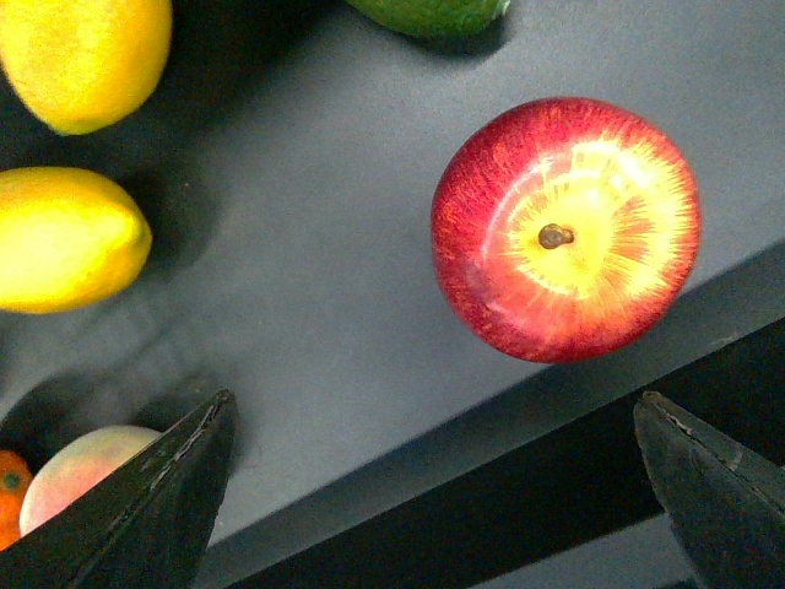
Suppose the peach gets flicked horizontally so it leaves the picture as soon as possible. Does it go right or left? left
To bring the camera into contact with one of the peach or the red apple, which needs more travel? the peach
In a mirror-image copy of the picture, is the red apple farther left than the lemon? yes
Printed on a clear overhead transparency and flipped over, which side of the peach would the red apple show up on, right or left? left
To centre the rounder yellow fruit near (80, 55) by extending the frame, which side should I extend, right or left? left
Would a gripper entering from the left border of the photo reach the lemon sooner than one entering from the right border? yes
